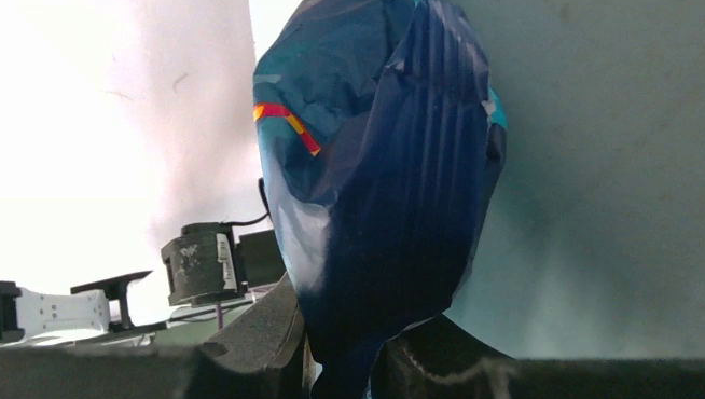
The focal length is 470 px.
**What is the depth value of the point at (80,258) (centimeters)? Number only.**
78.6

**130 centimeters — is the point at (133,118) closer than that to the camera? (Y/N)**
Y

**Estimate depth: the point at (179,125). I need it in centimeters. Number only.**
75.4

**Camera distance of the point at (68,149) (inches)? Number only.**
28.2

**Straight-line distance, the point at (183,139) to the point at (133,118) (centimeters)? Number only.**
8.2

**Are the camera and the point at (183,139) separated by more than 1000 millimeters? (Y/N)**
N

